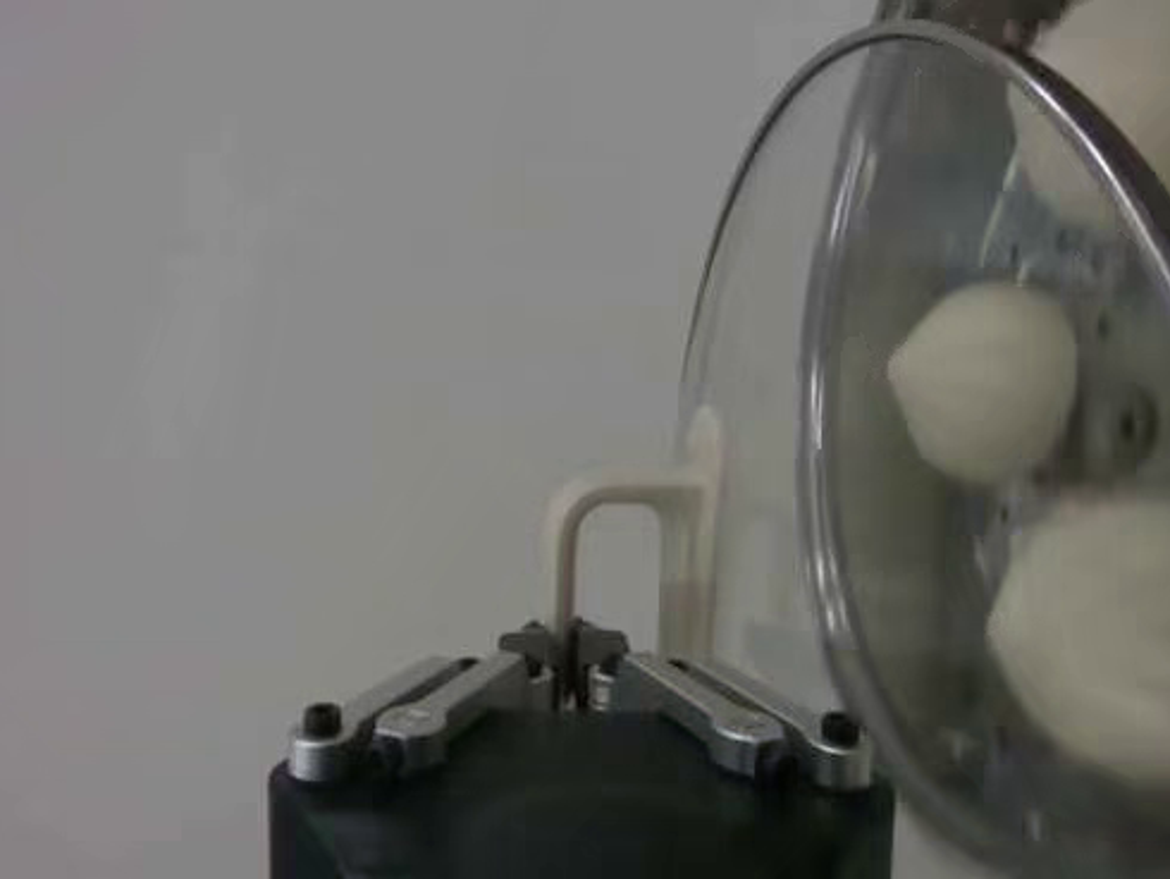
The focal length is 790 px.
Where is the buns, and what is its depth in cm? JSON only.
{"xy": [984, 383], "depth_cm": 28.1}
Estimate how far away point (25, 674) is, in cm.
52.6
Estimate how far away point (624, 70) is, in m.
0.50
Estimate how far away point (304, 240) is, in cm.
50.9
